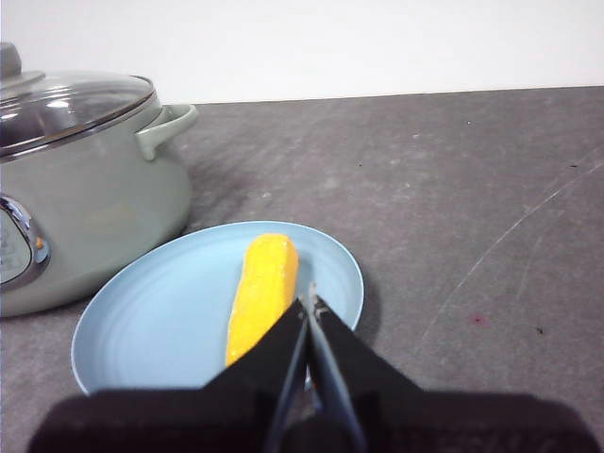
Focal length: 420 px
Is pixel (293, 277) at a shallower depth than pixel (310, 330)? Return JSON. -> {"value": false}
Please tell me the depth of pixel (241, 399) as seen from the camera. Answer in meters. Return JSON. -> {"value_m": 0.056}
Camera distance of pixel (444, 278)? Answer in meters. Return JSON. -> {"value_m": 0.323}
Depth estimate for pixel (325, 373), please. Answer in meters. Return JSON. -> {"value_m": 0.097}
Give me the depth of pixel (360, 293). Answer in meters. Return JSON. -> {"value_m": 0.288}
quick q: pixel (265, 174) under 1 m from the cam? Return JSON. -> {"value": true}
How far is it from pixel (293, 277) over to pixel (241, 399)? Answer in meters. Return JSON. -> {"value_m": 0.256}
